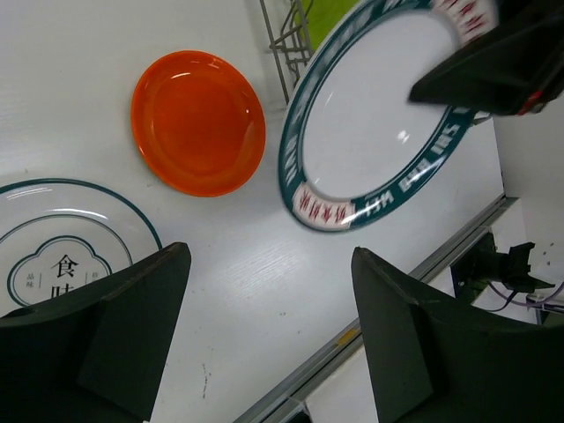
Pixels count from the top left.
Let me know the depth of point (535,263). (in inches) 25.2 in.
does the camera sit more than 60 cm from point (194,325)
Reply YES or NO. NO.
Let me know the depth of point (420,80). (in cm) 22.8 cm.
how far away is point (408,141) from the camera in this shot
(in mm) 262 mm.
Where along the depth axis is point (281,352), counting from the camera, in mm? 456 mm.
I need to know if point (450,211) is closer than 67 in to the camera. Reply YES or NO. YES.
